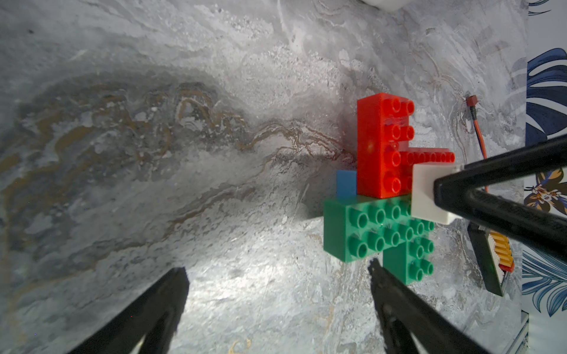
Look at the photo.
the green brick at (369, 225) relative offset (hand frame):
right: 2.1 inches, then up: 0.3 inches, then forward: 1.1 inches
